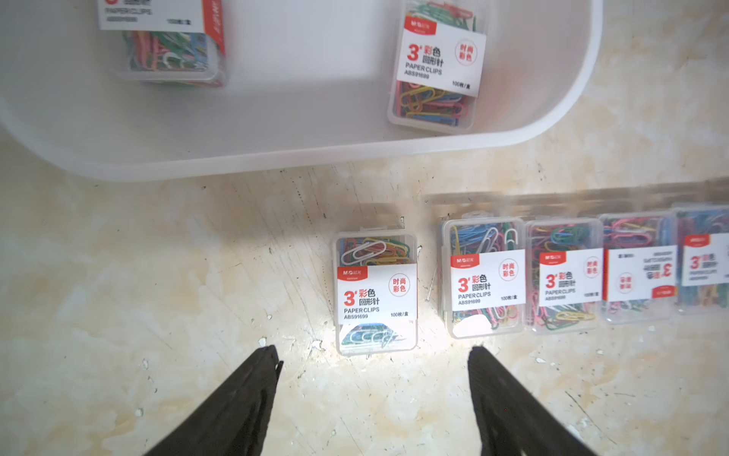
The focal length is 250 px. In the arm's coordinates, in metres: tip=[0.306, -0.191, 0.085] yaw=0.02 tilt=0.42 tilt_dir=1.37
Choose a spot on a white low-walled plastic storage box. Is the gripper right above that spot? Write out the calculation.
White low-walled plastic storage box: at (300, 106)
Spot straight below the gripper: (357, 307)
Error right in the image ≈ -0.033 m
Error up in the image ≈ 0.112 m
Image right, in the arm's axes = (cos(yaw), sin(yaw)) = (cos(0.02), sin(0.02)) = (1.000, 0.020)
Image up, in the arm's axes = (-sin(yaw), cos(yaw)) = (-0.020, 1.000)
Move = error right · image right + error up · image up = -0.033 · (1.000, 0.020) + 0.112 · (-0.020, 1.000) = (-0.035, 0.111) m
New position = tip + move = (0.306, -0.191) + (-0.035, 0.111) = (0.271, -0.080) m
Distance to move = √((-0.035)² + 0.111²) = 0.116 m
Lined up (within 0.02 m)? 0.116 ≥ 0.02, so no
